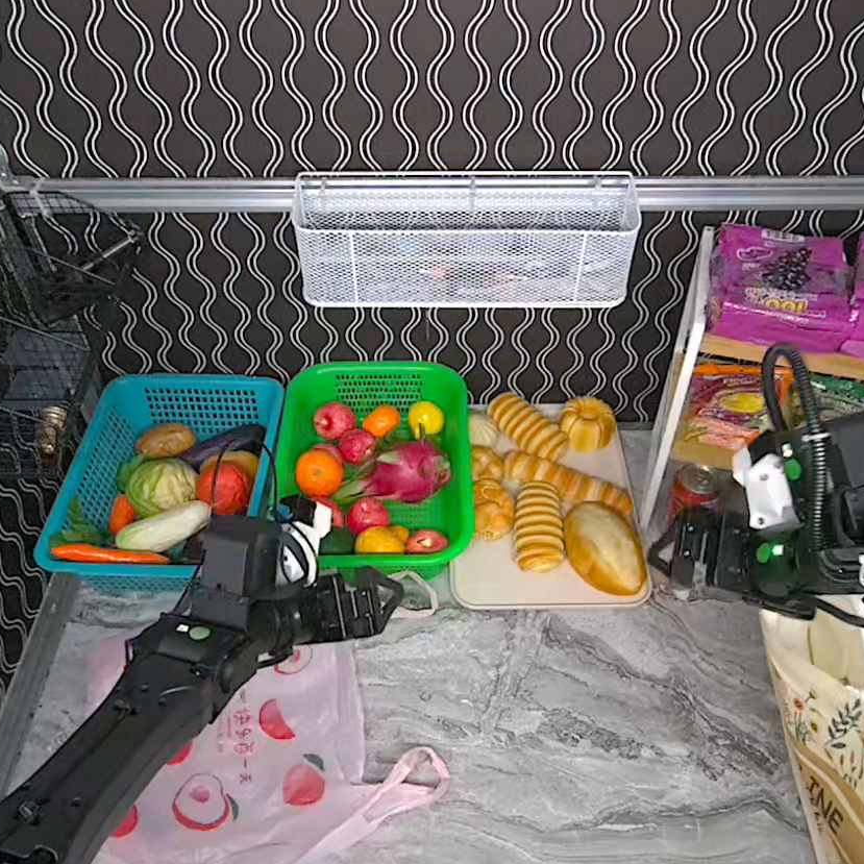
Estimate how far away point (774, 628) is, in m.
0.771
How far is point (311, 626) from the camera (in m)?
0.733
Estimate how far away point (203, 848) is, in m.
0.803
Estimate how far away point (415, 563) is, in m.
1.006
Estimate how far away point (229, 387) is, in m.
1.156
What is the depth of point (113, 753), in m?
0.502
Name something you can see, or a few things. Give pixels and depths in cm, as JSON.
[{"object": "striped long bread back", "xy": [526, 424], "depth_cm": 117.6}, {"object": "white radish", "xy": [182, 522], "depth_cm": 102.7}, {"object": "orange carrot", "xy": [67, 552], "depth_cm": 96.2}, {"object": "white steamed bun", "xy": [484, 425], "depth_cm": 117.9}, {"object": "yellow lemon", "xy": [422, 418], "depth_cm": 117.6}, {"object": "brown potato", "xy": [163, 439], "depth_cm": 115.8}]
